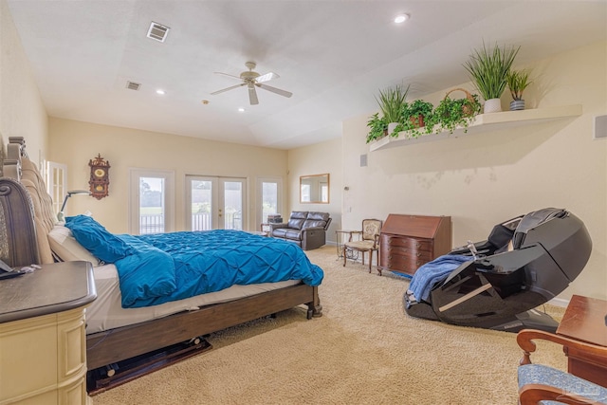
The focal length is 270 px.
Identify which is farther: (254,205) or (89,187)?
(254,205)

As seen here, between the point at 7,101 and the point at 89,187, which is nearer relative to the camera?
the point at 7,101

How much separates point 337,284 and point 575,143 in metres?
3.41

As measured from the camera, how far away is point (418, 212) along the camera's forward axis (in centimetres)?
473

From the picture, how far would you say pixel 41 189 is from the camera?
2.43m

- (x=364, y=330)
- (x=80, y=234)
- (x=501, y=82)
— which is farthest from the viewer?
(x=501, y=82)

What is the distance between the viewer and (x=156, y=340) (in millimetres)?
2104

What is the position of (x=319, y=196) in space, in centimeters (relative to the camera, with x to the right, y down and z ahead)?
(46, -17, 805)

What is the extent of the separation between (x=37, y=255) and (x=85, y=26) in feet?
9.11

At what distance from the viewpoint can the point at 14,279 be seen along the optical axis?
1.23 meters

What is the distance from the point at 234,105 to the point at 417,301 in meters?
4.94

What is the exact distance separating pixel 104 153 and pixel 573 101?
26.2ft

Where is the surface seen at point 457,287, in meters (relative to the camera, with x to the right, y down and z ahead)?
(1.53, 0.85, 2.72)

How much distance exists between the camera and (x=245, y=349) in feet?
7.75

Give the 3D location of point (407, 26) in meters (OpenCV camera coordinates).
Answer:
(1.16, -1.97, 3.06)

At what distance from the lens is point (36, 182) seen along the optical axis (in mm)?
2299

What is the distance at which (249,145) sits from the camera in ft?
26.8

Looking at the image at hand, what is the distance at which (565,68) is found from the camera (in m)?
3.24

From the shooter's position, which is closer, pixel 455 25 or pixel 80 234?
pixel 80 234

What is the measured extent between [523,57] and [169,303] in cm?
479

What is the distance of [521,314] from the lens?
2.76 m

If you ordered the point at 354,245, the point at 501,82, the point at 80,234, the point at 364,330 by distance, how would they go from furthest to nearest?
the point at 354,245 > the point at 501,82 > the point at 364,330 > the point at 80,234

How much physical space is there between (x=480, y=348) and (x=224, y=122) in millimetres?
6388
